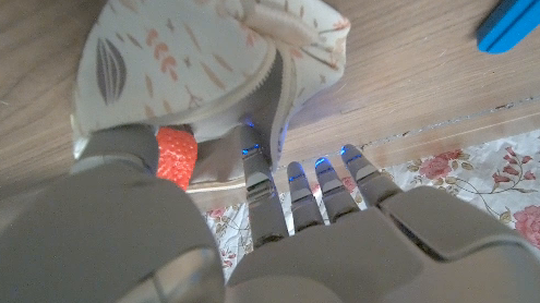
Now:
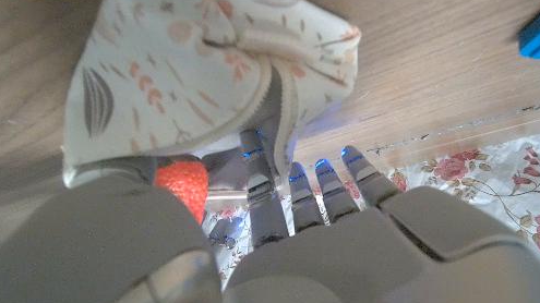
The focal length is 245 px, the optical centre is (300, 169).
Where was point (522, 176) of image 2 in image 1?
[501, 174]
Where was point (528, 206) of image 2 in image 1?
[507, 203]
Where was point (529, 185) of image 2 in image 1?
[508, 183]
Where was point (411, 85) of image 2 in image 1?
[385, 78]
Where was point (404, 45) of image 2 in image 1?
[373, 38]
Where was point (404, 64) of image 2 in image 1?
[375, 57]
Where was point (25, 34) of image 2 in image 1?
[23, 14]
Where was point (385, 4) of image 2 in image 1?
out of view
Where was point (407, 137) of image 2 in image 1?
[389, 134]
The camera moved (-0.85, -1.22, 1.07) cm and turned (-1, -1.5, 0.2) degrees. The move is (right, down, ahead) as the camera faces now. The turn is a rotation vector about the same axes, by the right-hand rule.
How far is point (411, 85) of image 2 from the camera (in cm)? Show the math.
Match in image 1: (385, 78)
Lens distortion: small, but non-square pixels can throw off triangulation
Estimated depth ≈ 16.8 cm
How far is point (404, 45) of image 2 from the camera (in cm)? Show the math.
Match in image 1: (373, 38)
Lens distortion: small, but non-square pixels can throw off triangulation
Estimated depth ≈ 12.4 cm
